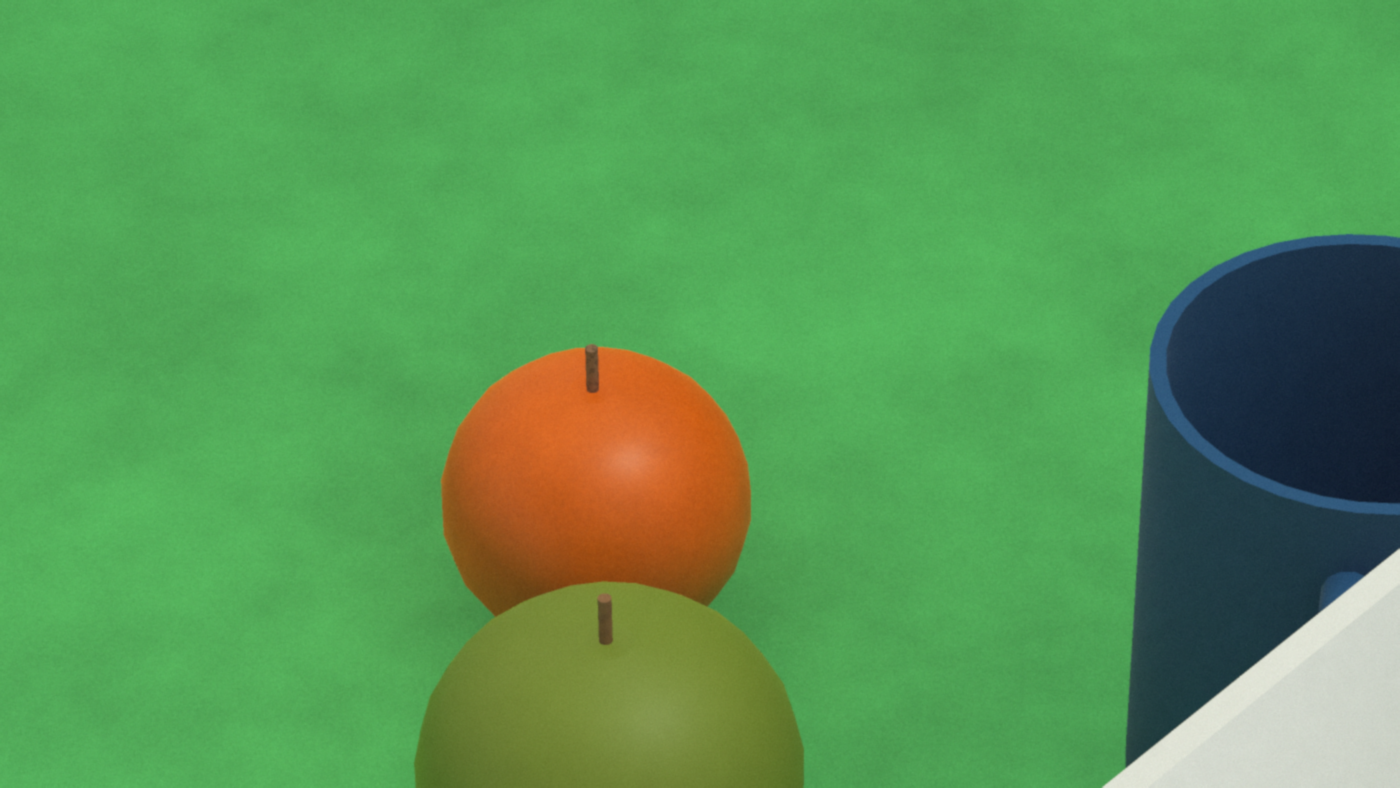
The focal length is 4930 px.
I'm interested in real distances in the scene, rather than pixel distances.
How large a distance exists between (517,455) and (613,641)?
74 millimetres

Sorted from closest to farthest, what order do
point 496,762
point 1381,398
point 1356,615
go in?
1. point 1356,615
2. point 496,762
3. point 1381,398

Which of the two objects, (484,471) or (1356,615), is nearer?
(1356,615)

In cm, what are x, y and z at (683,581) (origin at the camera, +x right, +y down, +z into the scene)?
(-0.3, 3.6, 95.1)

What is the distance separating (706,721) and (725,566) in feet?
0.286

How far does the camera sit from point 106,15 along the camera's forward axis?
115.0 centimetres

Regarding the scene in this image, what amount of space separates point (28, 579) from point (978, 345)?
0.684ft

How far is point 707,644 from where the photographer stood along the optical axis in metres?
0.887

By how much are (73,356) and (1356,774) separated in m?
0.385

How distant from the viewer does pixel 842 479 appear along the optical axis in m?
1.018

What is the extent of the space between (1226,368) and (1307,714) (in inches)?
7.95

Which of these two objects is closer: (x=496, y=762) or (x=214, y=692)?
(x=496, y=762)

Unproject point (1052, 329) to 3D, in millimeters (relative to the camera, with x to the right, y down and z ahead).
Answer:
(76, -14, 1056)

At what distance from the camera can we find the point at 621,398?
95.1cm

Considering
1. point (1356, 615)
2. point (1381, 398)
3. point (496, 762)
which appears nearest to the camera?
point (1356, 615)

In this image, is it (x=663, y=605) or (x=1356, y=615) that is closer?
(x=1356, y=615)

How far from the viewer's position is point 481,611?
3.241 feet

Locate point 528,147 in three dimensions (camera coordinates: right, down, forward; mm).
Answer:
(-39, -55, 1109)

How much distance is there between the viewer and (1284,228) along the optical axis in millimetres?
1083

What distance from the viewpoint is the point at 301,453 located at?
3.368ft

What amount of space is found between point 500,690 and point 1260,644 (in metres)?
0.137

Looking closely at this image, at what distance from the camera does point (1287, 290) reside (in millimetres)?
922

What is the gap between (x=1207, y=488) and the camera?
0.874 m
